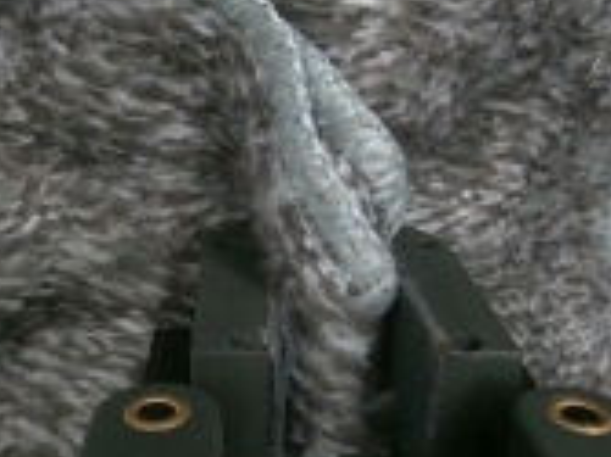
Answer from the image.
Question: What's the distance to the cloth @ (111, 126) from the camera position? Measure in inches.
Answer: 4.3 in.

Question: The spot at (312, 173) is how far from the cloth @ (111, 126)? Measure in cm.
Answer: approx 3.4 cm

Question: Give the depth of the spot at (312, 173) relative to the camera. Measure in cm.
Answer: It's 9.0 cm away.

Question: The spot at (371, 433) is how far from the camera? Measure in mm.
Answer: It's roughly 88 mm from the lens.

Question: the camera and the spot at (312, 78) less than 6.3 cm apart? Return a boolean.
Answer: False

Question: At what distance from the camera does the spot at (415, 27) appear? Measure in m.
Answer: Its depth is about 0.109 m.

